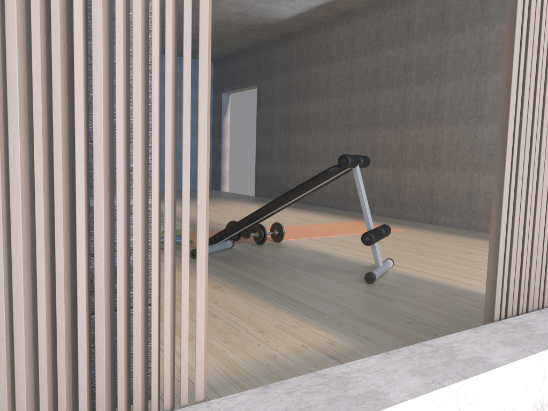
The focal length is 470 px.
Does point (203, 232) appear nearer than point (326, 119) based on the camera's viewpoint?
Yes

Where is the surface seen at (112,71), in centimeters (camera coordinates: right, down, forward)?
(-27, -22, 79)

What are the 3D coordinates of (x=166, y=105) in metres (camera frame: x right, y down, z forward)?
(-0.18, -0.17, 0.80)

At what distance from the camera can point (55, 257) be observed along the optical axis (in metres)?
0.73

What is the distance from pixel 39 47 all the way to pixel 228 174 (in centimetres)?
955

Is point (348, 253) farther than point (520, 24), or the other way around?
point (348, 253)

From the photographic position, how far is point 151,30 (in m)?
1.28

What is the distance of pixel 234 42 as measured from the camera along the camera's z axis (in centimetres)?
846

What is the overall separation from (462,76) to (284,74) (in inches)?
137

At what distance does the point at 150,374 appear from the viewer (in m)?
1.37

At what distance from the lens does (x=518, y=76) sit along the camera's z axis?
1355mm

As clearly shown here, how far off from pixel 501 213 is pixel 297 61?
671 centimetres

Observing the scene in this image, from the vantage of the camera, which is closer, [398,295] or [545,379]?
[545,379]

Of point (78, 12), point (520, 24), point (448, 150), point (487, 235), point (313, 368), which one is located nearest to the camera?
point (78, 12)

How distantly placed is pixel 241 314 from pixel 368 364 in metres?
1.17

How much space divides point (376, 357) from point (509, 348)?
13.7 inches

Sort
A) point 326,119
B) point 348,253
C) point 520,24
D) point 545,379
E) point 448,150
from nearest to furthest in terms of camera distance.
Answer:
point 545,379 → point 520,24 → point 348,253 → point 448,150 → point 326,119

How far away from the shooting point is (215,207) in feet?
22.0

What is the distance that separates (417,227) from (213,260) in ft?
9.18

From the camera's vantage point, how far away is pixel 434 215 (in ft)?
18.0

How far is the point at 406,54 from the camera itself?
576 centimetres

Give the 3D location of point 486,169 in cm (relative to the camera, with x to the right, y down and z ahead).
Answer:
(220, -38, 493)

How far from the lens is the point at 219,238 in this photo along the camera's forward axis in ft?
10.8
